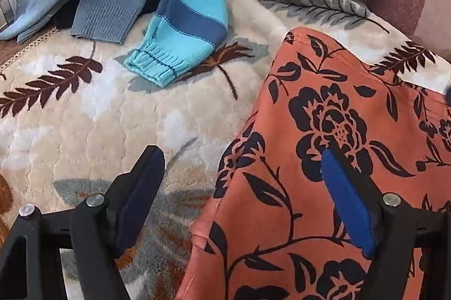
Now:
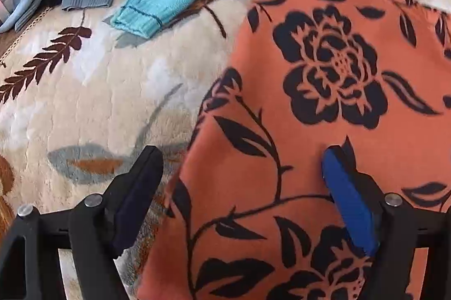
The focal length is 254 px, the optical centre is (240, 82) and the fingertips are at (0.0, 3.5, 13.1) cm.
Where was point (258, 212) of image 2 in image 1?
[277, 250]
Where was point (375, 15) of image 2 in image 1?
[368, 94]
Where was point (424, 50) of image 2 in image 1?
[403, 123]
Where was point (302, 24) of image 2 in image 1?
[311, 99]
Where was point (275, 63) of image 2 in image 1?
[290, 130]
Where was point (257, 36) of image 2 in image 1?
[277, 107]
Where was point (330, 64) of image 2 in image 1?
[331, 134]
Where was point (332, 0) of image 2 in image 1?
[336, 79]
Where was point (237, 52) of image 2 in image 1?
[261, 119]
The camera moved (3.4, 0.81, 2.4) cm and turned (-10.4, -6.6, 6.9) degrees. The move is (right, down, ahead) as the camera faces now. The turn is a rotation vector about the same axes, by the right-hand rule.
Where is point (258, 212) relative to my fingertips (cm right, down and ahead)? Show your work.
Same point in image 1: (277, 250)
Lens distortion: too large to triangulate
Estimated depth ≈ 9.7 cm
Right of the camera ≈ 0.7 cm
Down from the camera ≈ 5.5 cm
From the fingertips = (right, down, depth) - fingertips = (0.7, 5.5, 9.7) - (0.0, 3.5, 13.1) = (0.7, 2.0, -3.4) cm
Between the fingers? maybe
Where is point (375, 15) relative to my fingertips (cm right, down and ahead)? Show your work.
Same point in image 1: (368, 94)
Lens distortion: large, but it mostly cancels out here
Corrected for the turn = (368, 94) rotated by (10.4, 6.6, -6.9) degrees = (407, 28)
Shift in x = 407 - 375 = 32 px
Pixels from centre = 407 - 240 = 167 px
Depth = (focal length × move right - pixels from centre × move ahead) / shift = (254 × 3.4 - 167 × 2.4) / 32 = (863.6 - 400.8) / 32 = 462.8 / 32 = 14.5 cm
Right of the camera ≈ 8.8 cm
Down from the camera ≈ -4.3 cm
From the fingertips = (right, down, depth) - fingertips = (8.8, -4.3, 14.5) - (0.0, 3.5, 13.1) = (8.8, -7.8, 1.4) cm
Between the fingers? no
